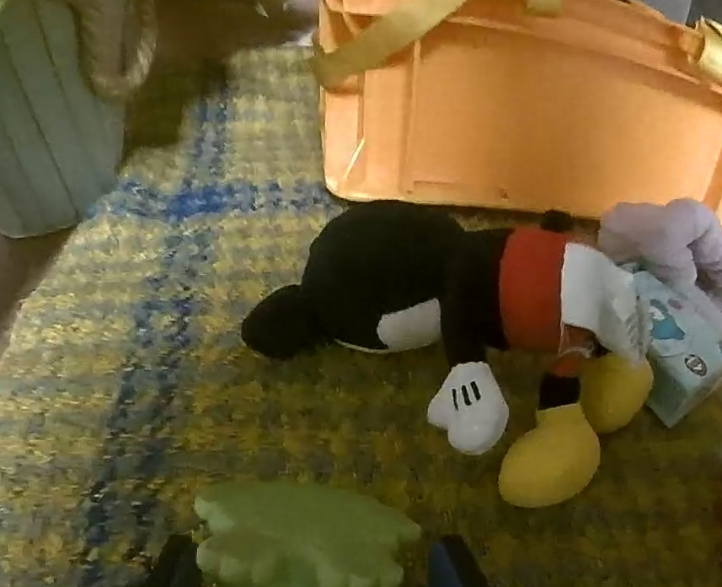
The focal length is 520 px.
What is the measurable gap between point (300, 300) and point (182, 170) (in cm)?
19.6

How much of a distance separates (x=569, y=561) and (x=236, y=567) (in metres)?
0.104

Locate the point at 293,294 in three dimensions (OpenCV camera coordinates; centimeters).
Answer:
(-2.4, 0.0, 18.8)

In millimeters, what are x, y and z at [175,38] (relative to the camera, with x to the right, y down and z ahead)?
(-149, -229, 390)

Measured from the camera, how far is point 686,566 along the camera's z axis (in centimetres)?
13.2

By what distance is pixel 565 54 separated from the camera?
0.243 m

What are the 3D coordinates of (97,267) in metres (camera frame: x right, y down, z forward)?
(-0.131, -0.018, 0.239)

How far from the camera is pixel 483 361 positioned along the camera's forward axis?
14.8cm

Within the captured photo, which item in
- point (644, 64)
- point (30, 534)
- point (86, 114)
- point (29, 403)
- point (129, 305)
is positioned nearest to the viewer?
point (30, 534)

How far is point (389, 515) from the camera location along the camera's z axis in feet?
0.376

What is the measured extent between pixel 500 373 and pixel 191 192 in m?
0.213

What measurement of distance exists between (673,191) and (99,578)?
37.1cm

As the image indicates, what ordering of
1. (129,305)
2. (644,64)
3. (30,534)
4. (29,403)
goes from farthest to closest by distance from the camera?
(644,64), (129,305), (29,403), (30,534)

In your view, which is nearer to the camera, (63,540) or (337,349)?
(63,540)

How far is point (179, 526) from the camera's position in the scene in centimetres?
13.5

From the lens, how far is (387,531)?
0.106 meters

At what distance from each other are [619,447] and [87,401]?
201mm

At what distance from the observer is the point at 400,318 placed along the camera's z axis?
16.8 centimetres

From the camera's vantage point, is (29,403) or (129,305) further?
(129,305)

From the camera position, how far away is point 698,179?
292mm

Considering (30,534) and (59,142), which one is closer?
(30,534)

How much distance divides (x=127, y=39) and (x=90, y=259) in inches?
5.41

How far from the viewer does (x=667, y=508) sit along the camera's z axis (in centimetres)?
15.0
